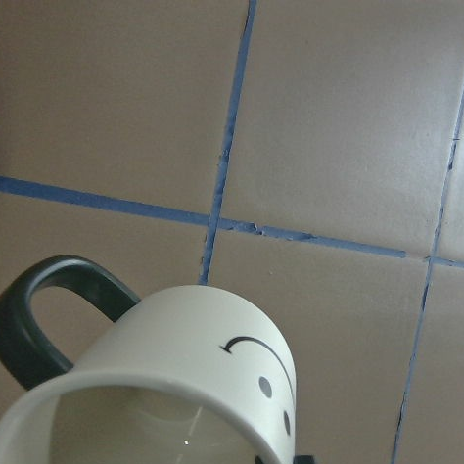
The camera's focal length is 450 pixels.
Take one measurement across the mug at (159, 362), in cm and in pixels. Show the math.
True size ≈ 9.6 cm
Endpoints: (1, 362), (293, 362)
Apparent size = 293 - 1 = 292 px
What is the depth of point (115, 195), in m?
0.34
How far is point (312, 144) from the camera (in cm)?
46.0
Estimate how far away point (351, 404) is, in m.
0.57
